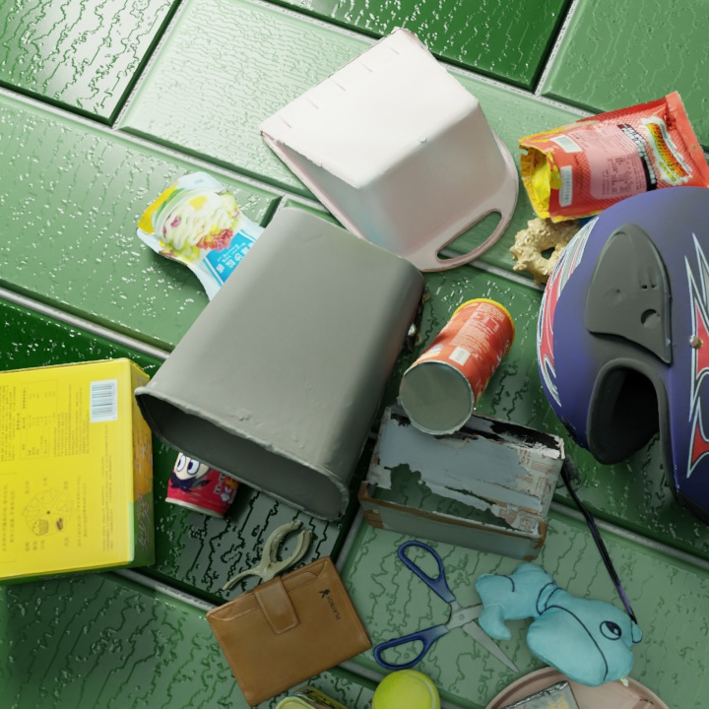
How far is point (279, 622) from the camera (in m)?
0.865
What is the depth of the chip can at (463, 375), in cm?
87.1
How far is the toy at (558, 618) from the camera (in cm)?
86.9
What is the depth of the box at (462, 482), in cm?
87.5
